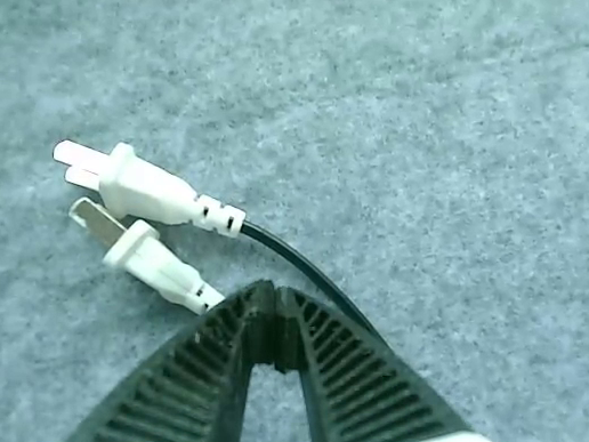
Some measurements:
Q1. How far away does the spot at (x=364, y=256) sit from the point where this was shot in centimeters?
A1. 14.9 centimetres

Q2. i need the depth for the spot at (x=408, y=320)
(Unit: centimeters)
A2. 14.4 centimetres

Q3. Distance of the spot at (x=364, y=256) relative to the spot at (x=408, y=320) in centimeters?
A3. 2.2 centimetres

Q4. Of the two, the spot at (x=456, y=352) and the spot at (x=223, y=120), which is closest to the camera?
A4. the spot at (x=456, y=352)

